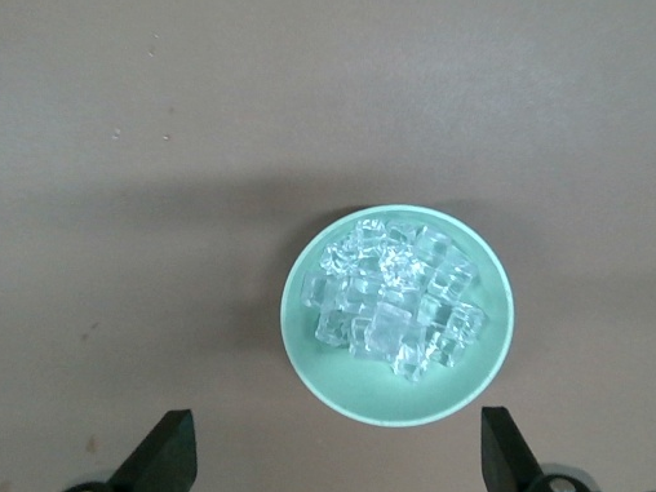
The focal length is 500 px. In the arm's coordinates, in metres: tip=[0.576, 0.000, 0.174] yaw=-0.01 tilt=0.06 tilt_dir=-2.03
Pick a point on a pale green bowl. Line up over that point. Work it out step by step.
Pale green bowl: at (360, 389)
Spot straight below the gripper: (357, 293)
Error right in the image ≈ 0.002 m
Error up in the image ≈ -0.061 m
Image right, in the arm's axes = (cos(yaw), sin(yaw)) = (cos(-0.01), sin(-0.01)) = (1.000, -0.010)
Image up, in the arm's axes = (-sin(yaw), cos(yaw)) = (0.010, 1.000)
Move = error right × image right + error up × image up = 0.002 × (1.000, -0.010) + (-0.061) × (0.010, 1.000) = (0.001, -0.061) m
New position = tip + move = (0.576, 0.000) + (0.001, -0.061) = (0.577, -0.061) m
Length of the move = √(0.001² + (-0.061)²) = 0.061 m
Lined up to begin with (within 0.02 m)? 0.061 ≥ 0.02, so no
